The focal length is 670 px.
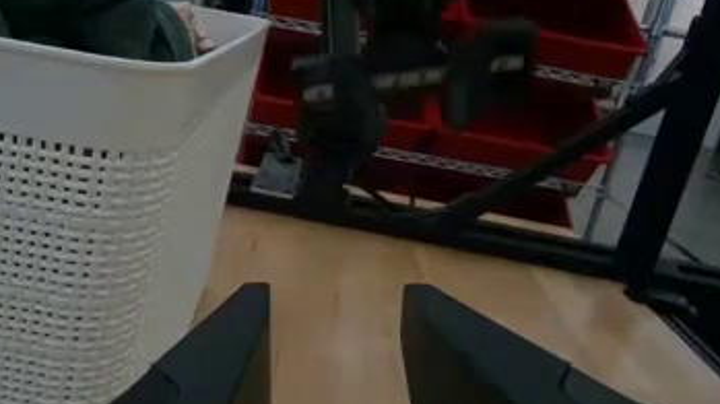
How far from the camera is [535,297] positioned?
67.7 centimetres

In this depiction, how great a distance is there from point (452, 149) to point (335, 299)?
1.589 metres

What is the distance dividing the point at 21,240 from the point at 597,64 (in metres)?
2.338

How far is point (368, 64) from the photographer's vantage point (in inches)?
20.42

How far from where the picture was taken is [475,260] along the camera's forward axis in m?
0.744

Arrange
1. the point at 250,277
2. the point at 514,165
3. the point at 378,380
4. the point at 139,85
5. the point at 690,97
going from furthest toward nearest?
the point at 514,165 → the point at 690,97 → the point at 250,277 → the point at 378,380 → the point at 139,85

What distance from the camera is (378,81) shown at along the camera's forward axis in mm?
519

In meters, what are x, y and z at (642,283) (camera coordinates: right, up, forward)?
(0.310, -0.090, 0.780)

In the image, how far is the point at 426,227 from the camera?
30.27 inches

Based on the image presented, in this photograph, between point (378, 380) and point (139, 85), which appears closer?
point (139, 85)

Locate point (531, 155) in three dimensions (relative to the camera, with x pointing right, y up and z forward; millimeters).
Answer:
(515, 142, 2117)

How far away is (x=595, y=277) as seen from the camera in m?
0.777

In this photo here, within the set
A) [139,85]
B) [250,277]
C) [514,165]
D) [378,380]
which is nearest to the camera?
[139,85]

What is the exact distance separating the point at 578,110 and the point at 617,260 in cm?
170.3

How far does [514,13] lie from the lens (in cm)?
240.6

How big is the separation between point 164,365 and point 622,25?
256.6cm

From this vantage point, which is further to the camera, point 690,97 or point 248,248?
point 690,97

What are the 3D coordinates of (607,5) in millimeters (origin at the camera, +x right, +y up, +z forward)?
(843, 679, 2405)

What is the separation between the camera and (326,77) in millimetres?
529

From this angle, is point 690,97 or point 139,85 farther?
point 690,97

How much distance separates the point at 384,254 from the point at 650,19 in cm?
208.4

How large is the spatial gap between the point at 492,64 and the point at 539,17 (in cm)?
204.8

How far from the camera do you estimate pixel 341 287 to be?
1.956 ft
